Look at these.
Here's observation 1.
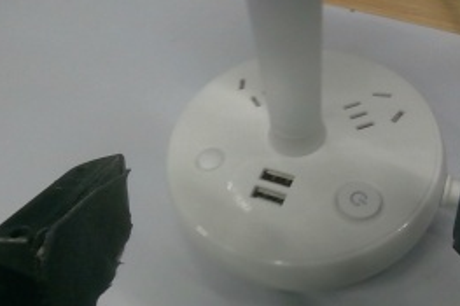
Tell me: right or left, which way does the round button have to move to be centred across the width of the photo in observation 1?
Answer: Left
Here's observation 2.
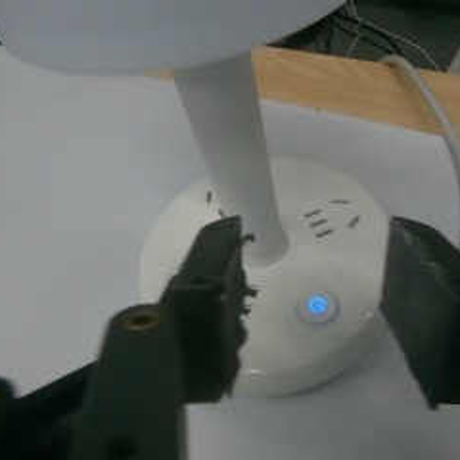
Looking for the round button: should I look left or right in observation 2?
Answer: Right
